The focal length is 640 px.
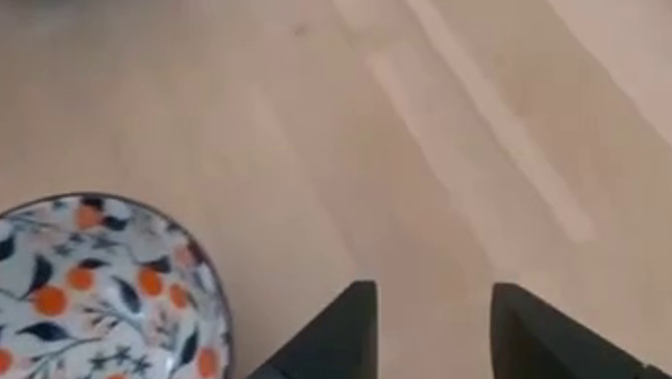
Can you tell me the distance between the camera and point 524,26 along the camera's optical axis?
0.33 metres

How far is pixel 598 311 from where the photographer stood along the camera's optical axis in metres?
0.25

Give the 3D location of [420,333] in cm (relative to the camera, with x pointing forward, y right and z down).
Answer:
(25.3, 3.5, 5.8)

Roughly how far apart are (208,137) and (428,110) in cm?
11.2

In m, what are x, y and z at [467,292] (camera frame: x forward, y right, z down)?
(0.258, 0.055, 0.043)

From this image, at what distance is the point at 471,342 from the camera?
0.813 ft

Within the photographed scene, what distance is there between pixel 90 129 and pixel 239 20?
0.10 metres

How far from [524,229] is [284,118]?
0.436 ft

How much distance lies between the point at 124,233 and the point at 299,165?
0.303 ft

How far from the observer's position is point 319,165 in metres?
0.31

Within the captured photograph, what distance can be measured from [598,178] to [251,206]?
0.524ft

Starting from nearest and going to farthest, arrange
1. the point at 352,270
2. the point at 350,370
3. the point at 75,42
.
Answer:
the point at 350,370, the point at 352,270, the point at 75,42

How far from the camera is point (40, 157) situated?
0.34 meters

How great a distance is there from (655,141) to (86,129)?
0.28 metres

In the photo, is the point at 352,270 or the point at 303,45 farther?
the point at 303,45

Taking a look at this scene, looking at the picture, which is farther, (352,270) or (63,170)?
(63,170)

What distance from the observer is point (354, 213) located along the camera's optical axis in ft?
0.95

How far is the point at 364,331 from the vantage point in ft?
0.27

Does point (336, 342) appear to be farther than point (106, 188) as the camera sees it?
No

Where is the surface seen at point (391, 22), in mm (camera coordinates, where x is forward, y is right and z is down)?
(344, 31, -90)

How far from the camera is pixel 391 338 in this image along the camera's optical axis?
254mm

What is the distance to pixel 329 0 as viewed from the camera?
0.36 meters

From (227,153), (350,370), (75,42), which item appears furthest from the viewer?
(75,42)
